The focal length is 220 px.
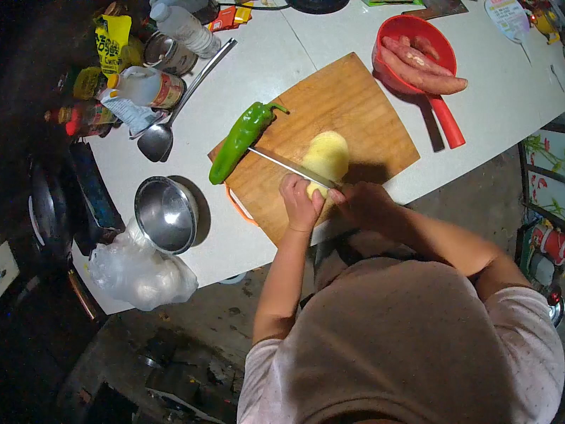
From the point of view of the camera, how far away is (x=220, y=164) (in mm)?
435

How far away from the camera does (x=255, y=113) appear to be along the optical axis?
14.69 inches

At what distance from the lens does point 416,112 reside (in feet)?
1.246

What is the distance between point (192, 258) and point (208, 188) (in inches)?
9.00

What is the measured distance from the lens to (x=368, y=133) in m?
0.398

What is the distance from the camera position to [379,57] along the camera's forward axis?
292 millimetres

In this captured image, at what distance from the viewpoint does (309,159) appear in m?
0.403

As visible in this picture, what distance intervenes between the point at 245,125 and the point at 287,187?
0.475ft

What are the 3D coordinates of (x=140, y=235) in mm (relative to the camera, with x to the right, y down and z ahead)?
(-389, 66, 494)

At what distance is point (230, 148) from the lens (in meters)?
0.410

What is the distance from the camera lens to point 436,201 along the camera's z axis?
1.129 metres

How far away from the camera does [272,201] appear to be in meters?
0.477

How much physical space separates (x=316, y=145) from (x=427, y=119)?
27.6 centimetres

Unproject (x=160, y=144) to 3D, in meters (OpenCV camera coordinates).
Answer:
(-0.317, -0.168, 0.471)

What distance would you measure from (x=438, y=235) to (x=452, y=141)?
195 mm

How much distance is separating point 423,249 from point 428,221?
4.2 cm

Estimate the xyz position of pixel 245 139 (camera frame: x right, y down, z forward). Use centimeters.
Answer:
(-7.3, -13.9, 39.8)

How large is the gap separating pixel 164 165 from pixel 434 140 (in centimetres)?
66.8
